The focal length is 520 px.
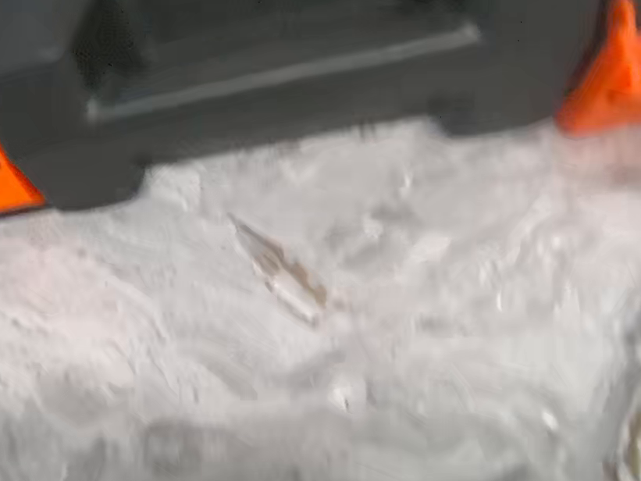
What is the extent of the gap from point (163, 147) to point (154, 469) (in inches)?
3.70

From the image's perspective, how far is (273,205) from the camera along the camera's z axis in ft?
0.629

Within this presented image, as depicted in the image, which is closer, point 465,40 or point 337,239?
point 465,40

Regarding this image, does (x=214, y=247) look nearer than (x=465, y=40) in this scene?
No

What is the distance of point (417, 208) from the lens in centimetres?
18.6

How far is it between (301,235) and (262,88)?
5.0 centimetres

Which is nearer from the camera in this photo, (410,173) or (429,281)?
(429,281)

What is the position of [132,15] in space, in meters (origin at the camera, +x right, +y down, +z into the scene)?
(-0.065, -0.073, 0.172)

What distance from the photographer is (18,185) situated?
0.567ft

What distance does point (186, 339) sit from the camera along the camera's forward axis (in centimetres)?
16.3

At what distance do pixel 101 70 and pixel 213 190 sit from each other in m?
0.059

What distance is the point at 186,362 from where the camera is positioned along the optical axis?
0.520 ft

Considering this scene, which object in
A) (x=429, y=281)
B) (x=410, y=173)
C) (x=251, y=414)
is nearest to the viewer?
(x=251, y=414)

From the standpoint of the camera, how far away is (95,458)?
0.143 metres

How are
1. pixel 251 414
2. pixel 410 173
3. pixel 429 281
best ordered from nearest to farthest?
pixel 251 414 → pixel 429 281 → pixel 410 173

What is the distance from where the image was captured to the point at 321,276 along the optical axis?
17.3 centimetres

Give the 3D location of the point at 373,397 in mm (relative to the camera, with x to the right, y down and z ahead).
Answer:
(13, 40, 149)

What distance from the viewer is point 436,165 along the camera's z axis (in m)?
0.196

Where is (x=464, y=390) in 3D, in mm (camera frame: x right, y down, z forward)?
(37, 37, 149)

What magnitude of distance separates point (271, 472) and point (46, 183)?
0.393ft

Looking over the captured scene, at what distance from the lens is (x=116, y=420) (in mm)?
149

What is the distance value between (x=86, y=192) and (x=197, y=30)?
0.225 feet

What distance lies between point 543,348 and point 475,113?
0.071 m
